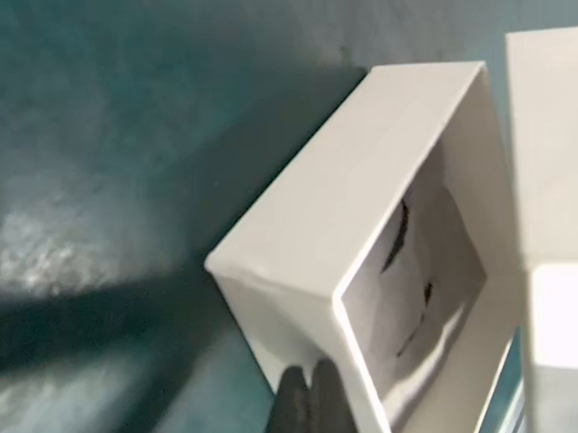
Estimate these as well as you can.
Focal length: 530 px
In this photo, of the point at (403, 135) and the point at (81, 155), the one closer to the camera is the point at (81, 155).
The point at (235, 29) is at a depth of 0.103 metres.
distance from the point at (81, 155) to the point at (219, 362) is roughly 0.050 metres
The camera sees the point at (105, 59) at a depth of 0.084 metres.
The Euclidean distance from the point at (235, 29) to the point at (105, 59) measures 0.029 metres.
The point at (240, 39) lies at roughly 0.105 metres from the camera.
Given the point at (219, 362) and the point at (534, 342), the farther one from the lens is the point at (219, 362).
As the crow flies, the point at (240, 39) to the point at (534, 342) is 0.074 metres.
